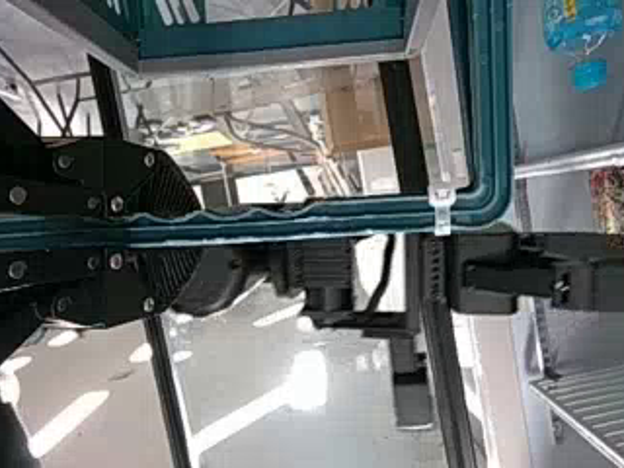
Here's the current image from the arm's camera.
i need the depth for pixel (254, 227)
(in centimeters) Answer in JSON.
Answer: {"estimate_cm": 14.0}
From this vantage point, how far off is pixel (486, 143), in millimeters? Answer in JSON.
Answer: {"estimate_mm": 144}
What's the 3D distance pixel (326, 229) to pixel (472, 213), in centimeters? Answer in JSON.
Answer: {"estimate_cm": 5.1}
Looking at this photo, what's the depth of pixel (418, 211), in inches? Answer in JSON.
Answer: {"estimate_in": 5.6}
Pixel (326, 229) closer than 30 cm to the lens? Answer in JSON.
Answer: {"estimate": true}
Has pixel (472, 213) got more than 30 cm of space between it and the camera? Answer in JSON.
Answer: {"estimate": false}
